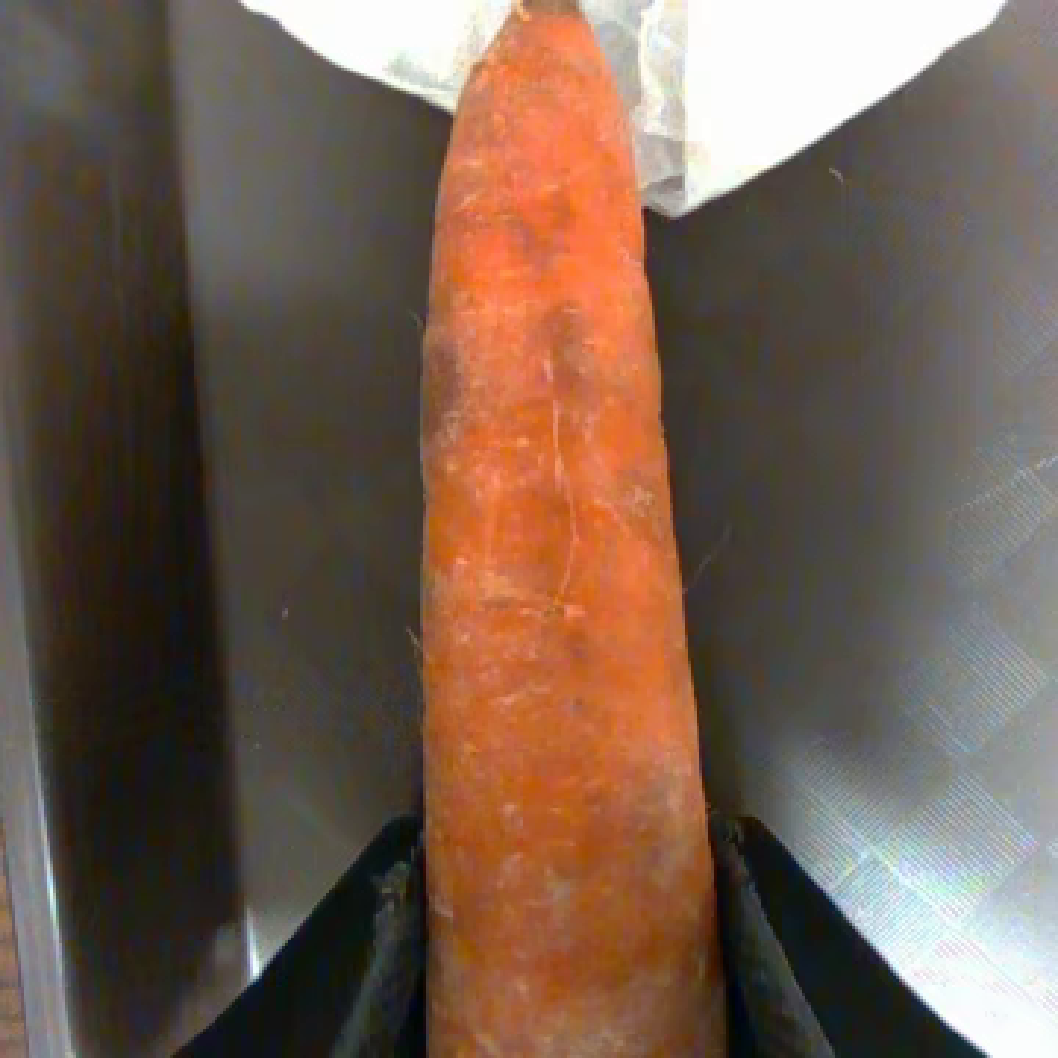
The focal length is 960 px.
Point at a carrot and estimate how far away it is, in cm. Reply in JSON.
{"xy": [574, 965], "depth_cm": 7.2}
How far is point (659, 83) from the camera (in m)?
0.082
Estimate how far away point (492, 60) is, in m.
0.078
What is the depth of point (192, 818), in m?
0.096
